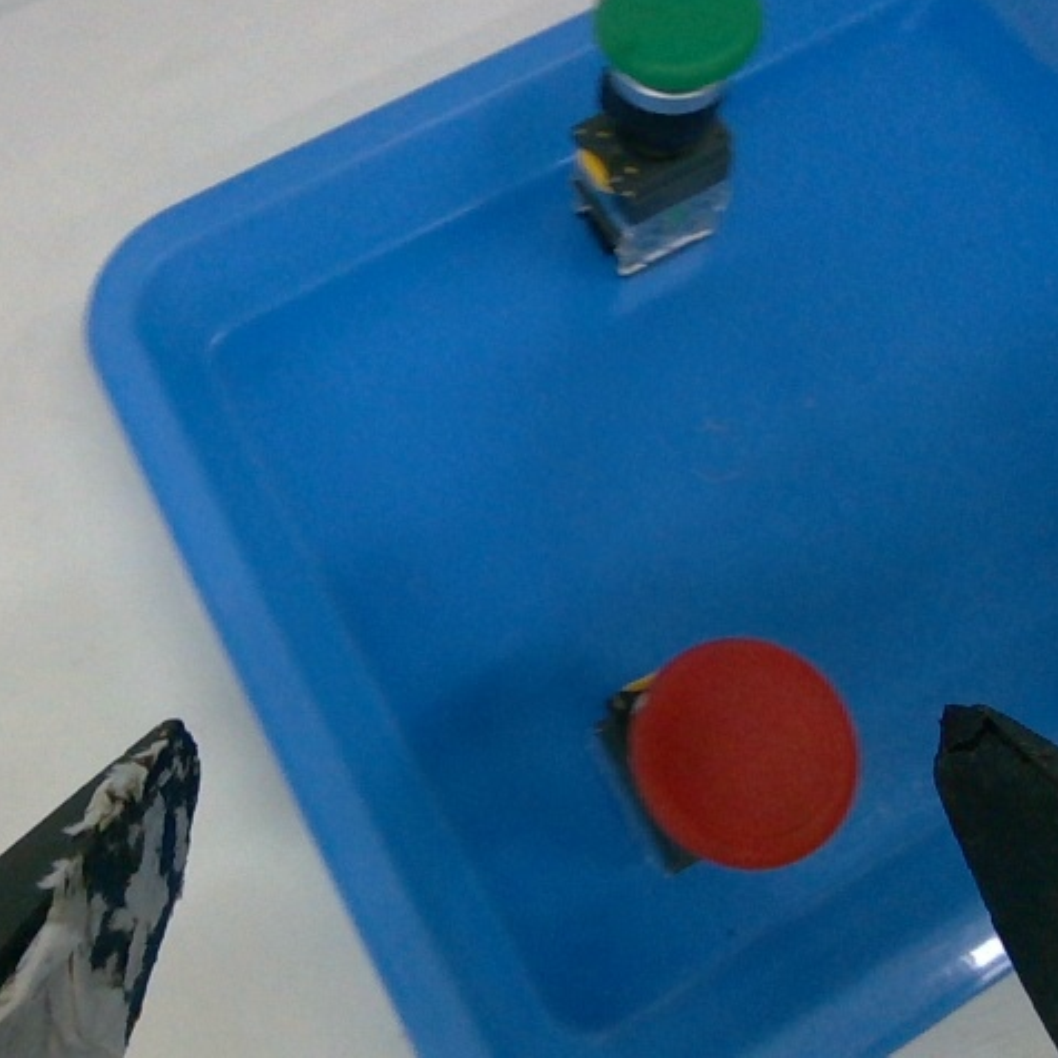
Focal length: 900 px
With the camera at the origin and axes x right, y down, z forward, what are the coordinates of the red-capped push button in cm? [3.9, 3.3, 14.6]
